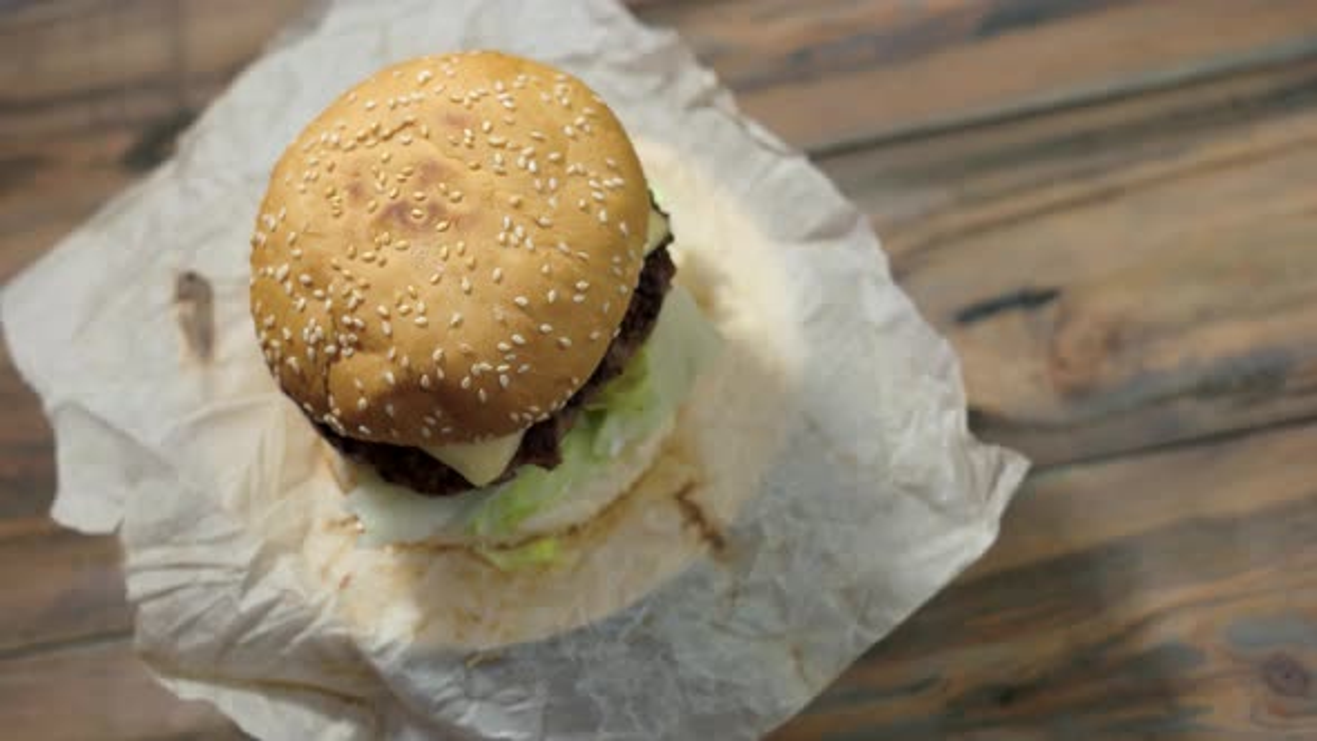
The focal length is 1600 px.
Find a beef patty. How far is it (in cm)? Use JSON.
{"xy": [545, 429], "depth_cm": 46.4}
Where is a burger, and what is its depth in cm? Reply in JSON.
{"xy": [474, 302], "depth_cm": 41.8}
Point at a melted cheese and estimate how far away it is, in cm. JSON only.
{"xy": [478, 458], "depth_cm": 45.0}
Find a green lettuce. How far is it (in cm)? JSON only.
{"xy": [608, 422], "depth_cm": 48.9}
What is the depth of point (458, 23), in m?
0.561
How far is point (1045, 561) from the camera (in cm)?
52.4
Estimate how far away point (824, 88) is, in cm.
59.2
